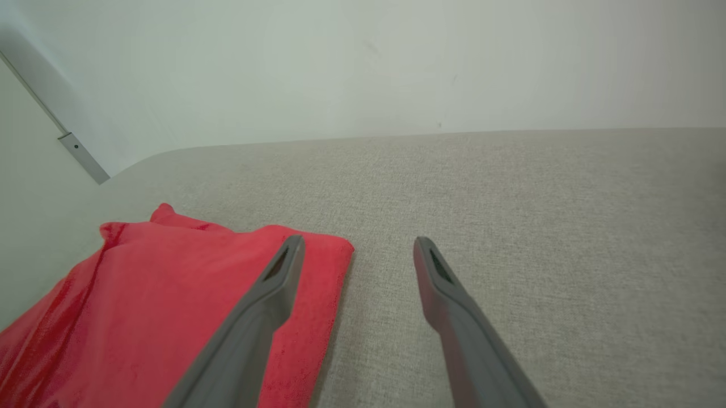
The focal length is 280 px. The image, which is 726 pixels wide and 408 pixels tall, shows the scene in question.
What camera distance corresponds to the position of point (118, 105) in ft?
2.807

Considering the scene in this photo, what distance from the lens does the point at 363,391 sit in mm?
150

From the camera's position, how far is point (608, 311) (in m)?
0.149

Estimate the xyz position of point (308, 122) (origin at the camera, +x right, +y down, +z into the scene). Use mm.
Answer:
(-132, -260, 694)

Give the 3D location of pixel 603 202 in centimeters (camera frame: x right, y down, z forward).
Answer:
(18.4, -1.8, 20.6)

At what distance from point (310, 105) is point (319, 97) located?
0.032 metres

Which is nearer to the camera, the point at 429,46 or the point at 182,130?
the point at 429,46

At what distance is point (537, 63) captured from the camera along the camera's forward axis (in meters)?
0.472

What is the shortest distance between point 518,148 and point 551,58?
1.010 feet

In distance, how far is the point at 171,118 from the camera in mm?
827

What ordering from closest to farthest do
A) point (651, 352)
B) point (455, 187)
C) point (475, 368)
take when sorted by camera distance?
point (475, 368) < point (651, 352) < point (455, 187)

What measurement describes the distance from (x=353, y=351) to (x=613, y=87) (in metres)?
0.613

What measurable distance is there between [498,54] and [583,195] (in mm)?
392

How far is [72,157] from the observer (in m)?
0.824

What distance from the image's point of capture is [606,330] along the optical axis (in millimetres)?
142

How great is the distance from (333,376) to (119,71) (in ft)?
3.461

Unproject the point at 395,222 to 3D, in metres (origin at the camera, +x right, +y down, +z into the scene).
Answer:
(0.028, -0.003, 0.238)

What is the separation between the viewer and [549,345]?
0.471 ft

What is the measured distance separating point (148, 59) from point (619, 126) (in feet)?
3.590

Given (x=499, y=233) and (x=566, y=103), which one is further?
(x=566, y=103)

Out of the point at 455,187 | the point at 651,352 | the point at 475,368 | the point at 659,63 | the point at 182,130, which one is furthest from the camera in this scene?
the point at 182,130

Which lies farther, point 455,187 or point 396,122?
point 396,122

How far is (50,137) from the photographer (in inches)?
30.07
